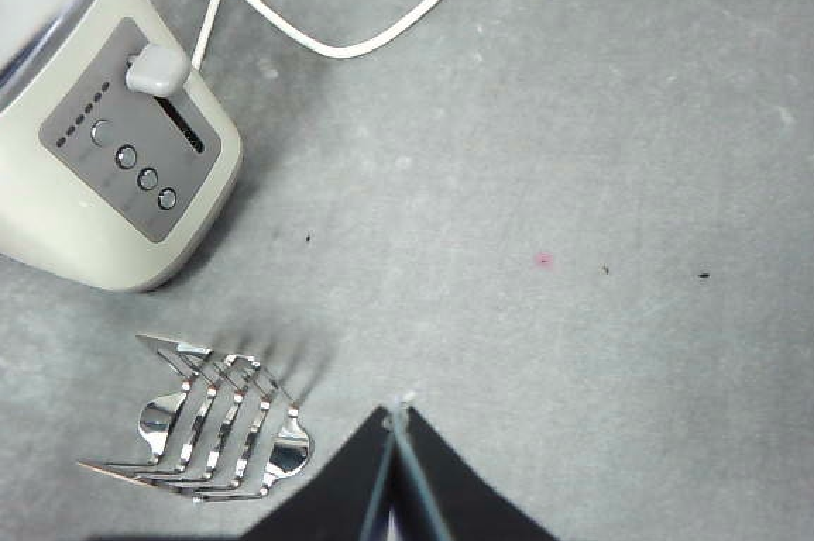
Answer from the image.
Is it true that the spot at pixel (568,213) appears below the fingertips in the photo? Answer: No.
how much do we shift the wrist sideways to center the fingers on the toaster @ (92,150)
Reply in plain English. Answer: My estimate is 163 millimetres left.
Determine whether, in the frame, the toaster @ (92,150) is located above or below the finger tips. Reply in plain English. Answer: In the frame, the toaster @ (92,150) is above the finger tips.
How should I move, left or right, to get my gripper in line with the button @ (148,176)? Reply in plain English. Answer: Easy: left.
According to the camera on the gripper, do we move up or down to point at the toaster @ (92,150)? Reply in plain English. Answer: Up from the camera's view.
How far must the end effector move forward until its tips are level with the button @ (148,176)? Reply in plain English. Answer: Around 257 millimetres forward.
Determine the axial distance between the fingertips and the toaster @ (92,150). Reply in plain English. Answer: 224 millimetres in the pointing direction.
